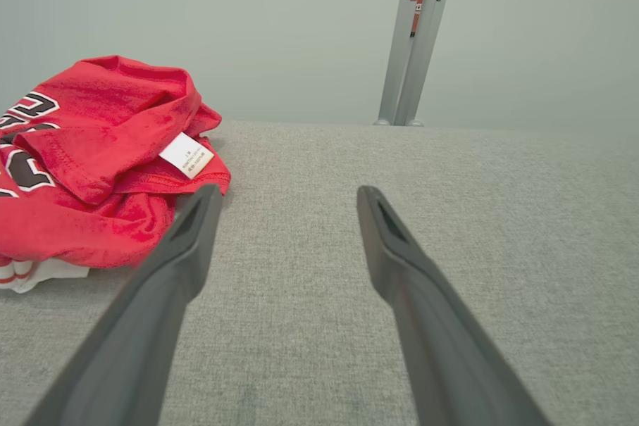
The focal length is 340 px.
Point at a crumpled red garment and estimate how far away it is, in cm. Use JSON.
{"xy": [88, 167], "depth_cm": 23.4}
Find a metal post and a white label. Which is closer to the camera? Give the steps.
Metal post: pixel (422, 35), depth ≈ 61.4 cm
White label: pixel (187, 155), depth ≈ 25.5 cm
Compare the depths: 25.5 < 61.4
Answer: white label
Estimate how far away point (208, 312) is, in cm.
18.9
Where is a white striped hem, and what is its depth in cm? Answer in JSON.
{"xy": [10, 272], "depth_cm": 18.5}
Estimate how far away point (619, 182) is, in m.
0.294
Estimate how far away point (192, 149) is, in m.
0.258
